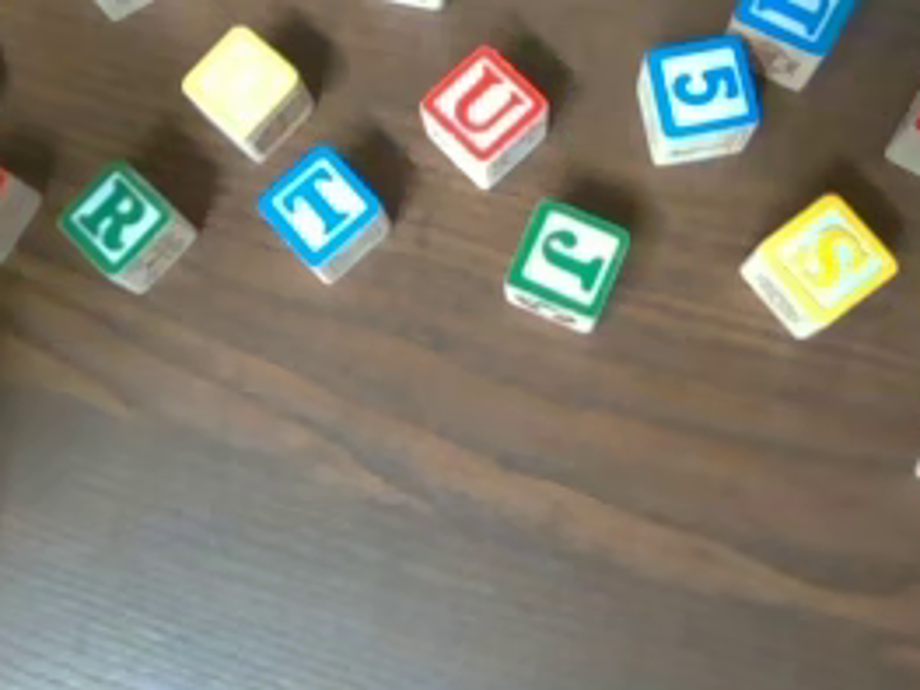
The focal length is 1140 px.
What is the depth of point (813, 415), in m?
0.35
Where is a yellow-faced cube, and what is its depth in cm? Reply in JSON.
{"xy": [820, 260], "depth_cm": 33.4}
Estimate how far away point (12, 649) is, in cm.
37.7
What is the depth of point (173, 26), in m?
0.42
